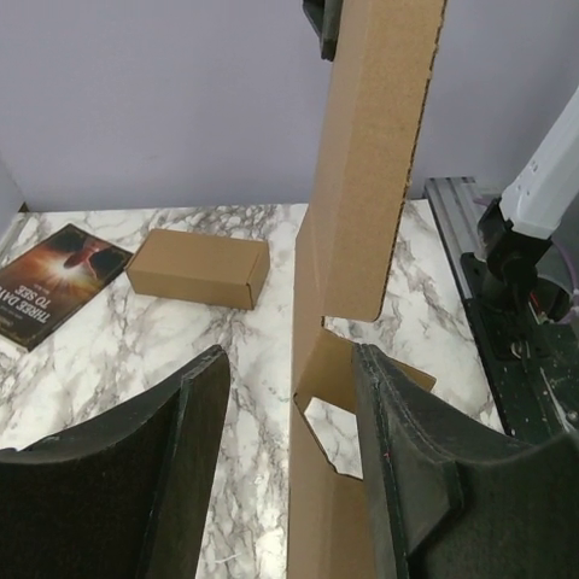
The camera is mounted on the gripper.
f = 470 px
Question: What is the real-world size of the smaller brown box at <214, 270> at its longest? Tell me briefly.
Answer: Around 18.9 centimeters long.

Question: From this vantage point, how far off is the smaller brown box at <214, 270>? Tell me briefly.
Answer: Roughly 64.8 centimeters.

